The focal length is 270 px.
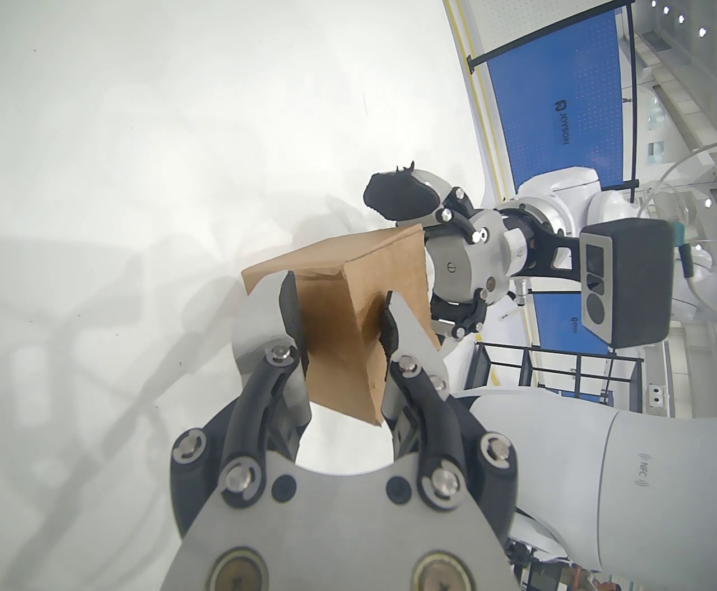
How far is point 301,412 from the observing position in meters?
0.090

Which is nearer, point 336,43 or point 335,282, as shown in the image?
point 335,282

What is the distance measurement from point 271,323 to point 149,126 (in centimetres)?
11.4

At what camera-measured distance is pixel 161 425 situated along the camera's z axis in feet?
0.412

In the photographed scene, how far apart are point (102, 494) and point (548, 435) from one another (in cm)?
47.8

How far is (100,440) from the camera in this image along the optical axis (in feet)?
0.352

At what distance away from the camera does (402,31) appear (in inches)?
11.44

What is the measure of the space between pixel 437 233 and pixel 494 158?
10.298 feet

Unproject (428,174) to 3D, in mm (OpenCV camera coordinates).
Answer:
(51, -74, 157)

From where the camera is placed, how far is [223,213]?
0.482 ft

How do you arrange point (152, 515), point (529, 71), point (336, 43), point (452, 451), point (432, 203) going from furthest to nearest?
point (529, 71) → point (336, 43) → point (432, 203) → point (152, 515) → point (452, 451)

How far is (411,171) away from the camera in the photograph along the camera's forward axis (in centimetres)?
15.5

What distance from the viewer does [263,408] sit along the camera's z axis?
69 mm

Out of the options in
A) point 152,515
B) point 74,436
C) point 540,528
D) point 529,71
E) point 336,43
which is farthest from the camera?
point 529,71

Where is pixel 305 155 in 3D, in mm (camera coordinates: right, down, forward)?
(-27, -104, 190)

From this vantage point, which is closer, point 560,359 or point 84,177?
point 84,177

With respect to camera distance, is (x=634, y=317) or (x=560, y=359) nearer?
(x=634, y=317)

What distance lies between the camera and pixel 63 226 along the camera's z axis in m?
0.097

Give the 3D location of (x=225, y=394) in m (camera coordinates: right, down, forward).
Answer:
(-0.067, 0.054, 0.150)

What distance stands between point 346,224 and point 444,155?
261mm

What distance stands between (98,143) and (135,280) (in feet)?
0.193

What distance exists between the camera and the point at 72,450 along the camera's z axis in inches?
3.92

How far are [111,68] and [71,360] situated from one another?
125mm
